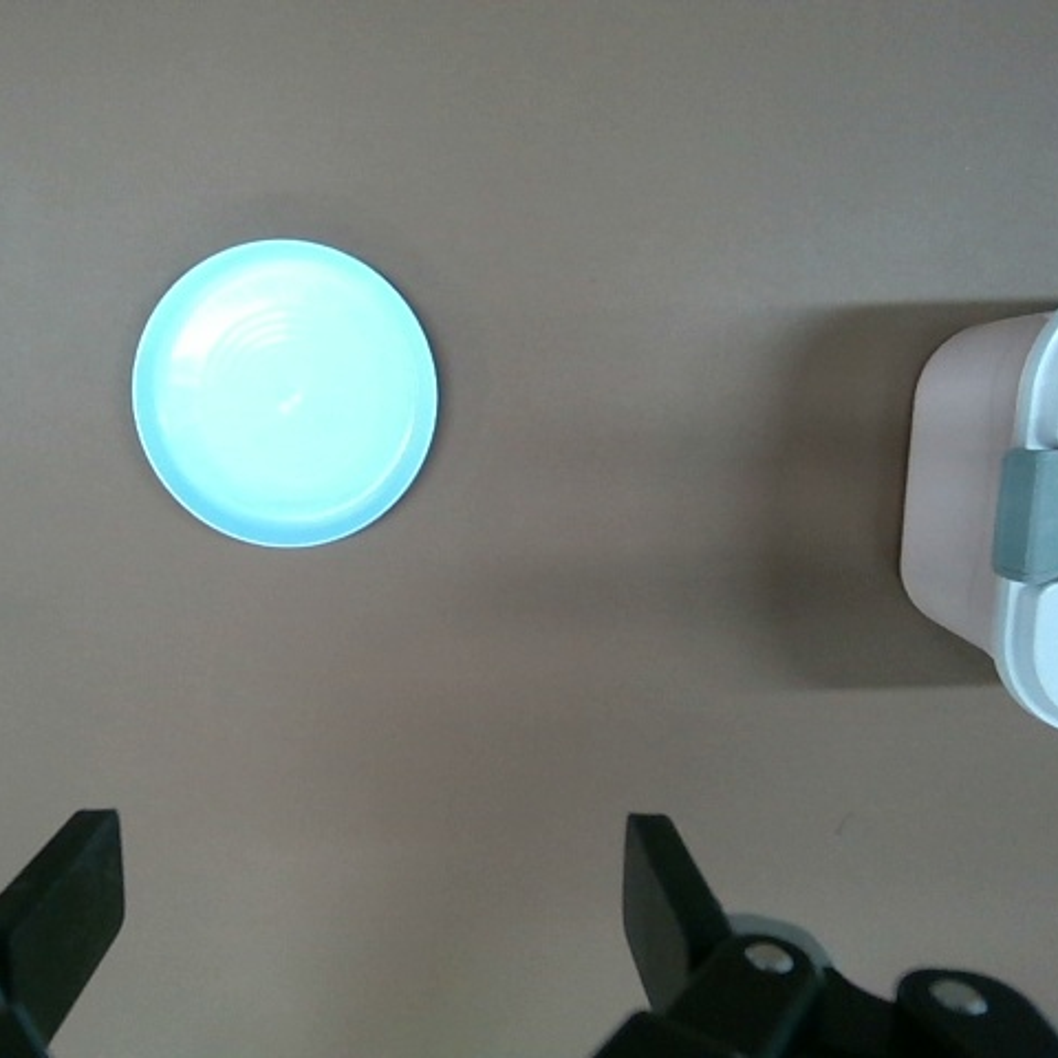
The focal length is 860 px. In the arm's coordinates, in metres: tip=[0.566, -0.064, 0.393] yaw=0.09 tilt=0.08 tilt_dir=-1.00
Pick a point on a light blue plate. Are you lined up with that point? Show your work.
Light blue plate: at (283, 362)
Going straight down, the gripper lands at: (388, 538)
Gap right in the image: about -0.061 m
Gap up in the image: about 0.113 m
Image right, in the arm's axes = (cos(yaw), sin(yaw)) = (cos(0.09), sin(0.09)) = (0.996, 0.090)
Image up, in the arm's axes = (-sin(yaw), cos(yaw)) = (-0.090, 0.996)
Move = gap right * image right + gap up * image up = -0.061 * (0.996, 0.090) + 0.113 * (-0.090, 0.996) = (-0.071, 0.107) m
Target = tip + move = (0.566, -0.064) + (-0.071, 0.107) = (0.495, 0.043) m
Distance to move = sqrt((-0.071)^2 + 0.107^2) = 0.128 m
Lined up (within 0.02 m)? 0.128 >= 0.02, so no
